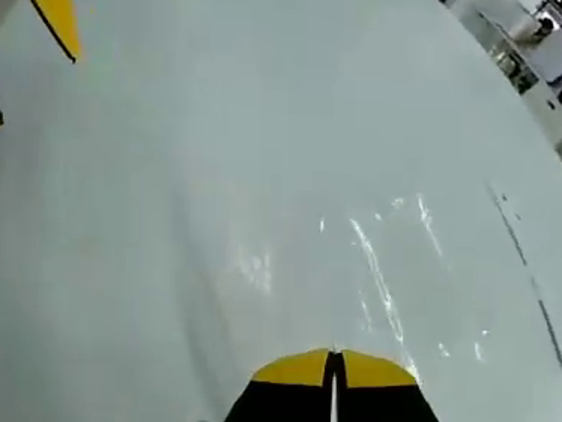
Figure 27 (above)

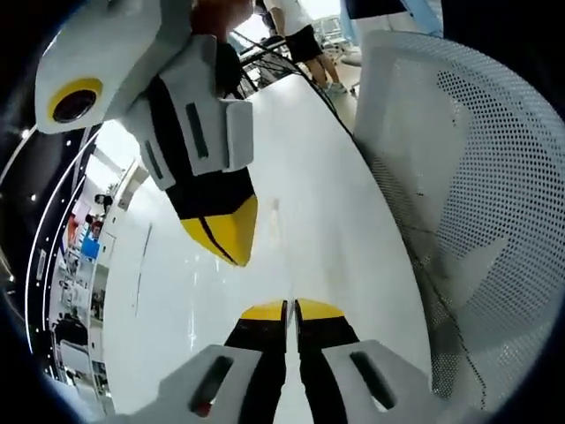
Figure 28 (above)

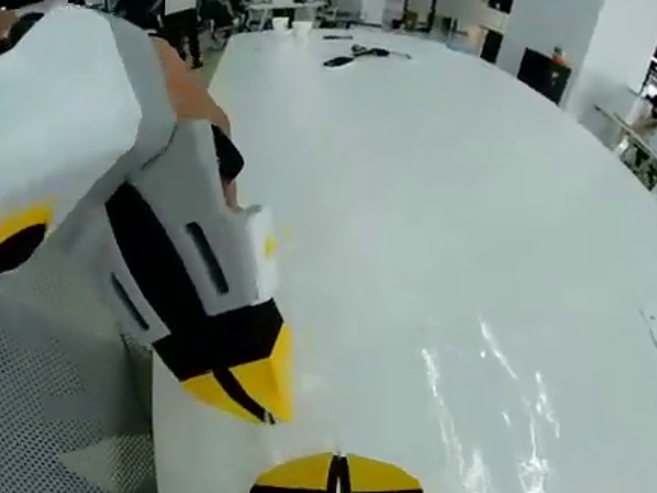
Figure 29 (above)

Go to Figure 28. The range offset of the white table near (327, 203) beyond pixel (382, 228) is 5 centimetres.
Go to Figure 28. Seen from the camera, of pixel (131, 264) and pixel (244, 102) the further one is pixel (131, 264).
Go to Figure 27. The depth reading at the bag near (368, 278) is 22 centimetres.
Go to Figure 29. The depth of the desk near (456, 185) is 39 centimetres.
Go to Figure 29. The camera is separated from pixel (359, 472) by 8 centimetres.
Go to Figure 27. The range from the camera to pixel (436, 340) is 22 centimetres.
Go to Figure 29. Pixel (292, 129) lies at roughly 46 centimetres from the camera.
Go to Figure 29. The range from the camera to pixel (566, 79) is 158 centimetres.
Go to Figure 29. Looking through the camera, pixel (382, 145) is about 44 centimetres away.
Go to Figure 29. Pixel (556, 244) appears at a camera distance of 34 centimetres.
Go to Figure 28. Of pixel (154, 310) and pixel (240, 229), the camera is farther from pixel (154, 310).
